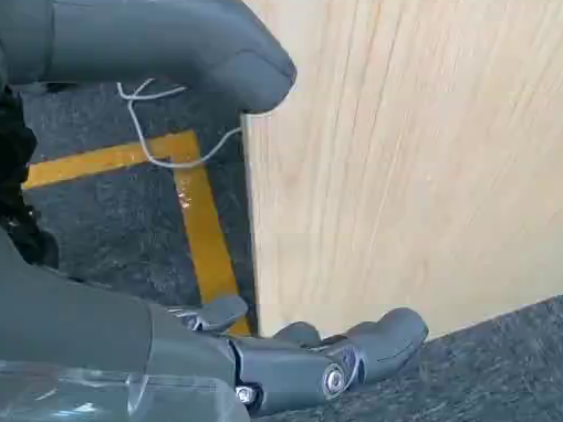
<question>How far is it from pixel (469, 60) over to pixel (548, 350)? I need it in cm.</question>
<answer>74.6 cm</answer>
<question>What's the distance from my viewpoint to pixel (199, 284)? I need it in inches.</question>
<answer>35.8 in</answer>
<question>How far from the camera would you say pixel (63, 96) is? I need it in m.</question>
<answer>1.177 m</answer>
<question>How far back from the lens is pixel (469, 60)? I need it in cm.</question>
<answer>31.4 cm</answer>
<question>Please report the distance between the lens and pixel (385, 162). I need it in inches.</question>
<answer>14.8 in</answer>
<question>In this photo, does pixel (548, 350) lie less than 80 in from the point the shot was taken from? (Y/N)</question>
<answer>Y</answer>
